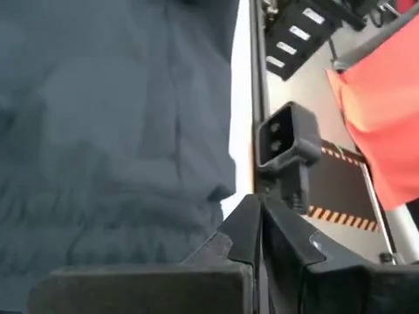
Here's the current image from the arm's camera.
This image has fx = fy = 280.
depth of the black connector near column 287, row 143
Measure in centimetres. Around 20.9cm.
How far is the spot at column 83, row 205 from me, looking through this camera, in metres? Around 0.160m.
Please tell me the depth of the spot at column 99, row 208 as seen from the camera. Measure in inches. Around 6.4in.
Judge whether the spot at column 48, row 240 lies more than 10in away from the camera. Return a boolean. False
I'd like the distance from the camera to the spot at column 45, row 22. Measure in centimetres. Around 19.4cm.
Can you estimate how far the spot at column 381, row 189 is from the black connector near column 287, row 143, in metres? Around 2.131m.
